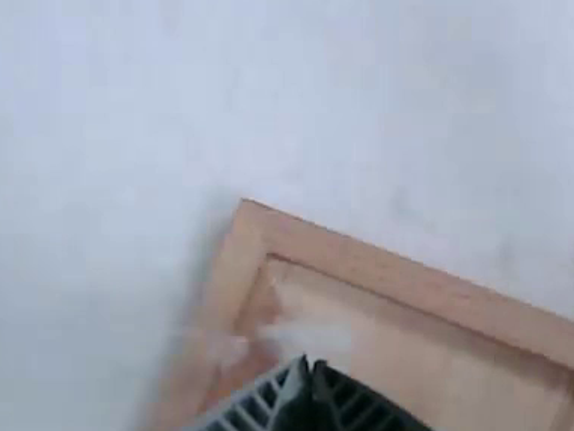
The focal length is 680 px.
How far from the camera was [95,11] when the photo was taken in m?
0.183

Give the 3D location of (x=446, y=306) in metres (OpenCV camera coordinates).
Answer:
(0.038, 0.022, 0.159)

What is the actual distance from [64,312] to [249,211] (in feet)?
0.167

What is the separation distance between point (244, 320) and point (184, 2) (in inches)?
3.24

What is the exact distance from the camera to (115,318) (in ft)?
0.552

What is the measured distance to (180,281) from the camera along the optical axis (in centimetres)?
16.8

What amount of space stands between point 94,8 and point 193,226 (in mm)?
62

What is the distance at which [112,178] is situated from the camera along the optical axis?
17.5cm

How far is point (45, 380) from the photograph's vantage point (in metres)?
0.167

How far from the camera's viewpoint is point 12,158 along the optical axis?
178mm

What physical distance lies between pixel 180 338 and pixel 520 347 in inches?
3.22

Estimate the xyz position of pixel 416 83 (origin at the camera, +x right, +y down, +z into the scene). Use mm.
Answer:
(33, -33, 172)

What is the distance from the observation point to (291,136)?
17.2 centimetres

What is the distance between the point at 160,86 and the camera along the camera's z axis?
17.8 centimetres

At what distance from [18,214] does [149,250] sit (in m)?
0.034

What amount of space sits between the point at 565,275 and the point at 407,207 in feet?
0.138

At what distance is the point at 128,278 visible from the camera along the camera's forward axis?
6.68 inches

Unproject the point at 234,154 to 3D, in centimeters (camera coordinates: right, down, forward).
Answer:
(-1.3, -1.5, 17.3)
